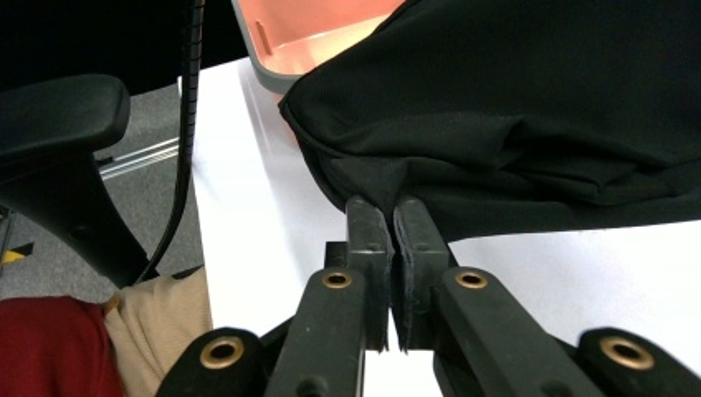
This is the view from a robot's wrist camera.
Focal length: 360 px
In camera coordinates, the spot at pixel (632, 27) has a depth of 12.6 centimetres.
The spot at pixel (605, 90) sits 12.9 centimetres from the camera.
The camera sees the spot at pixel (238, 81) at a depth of 38.7 centimetres.
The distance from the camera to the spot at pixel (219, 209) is 29.5 centimetres.
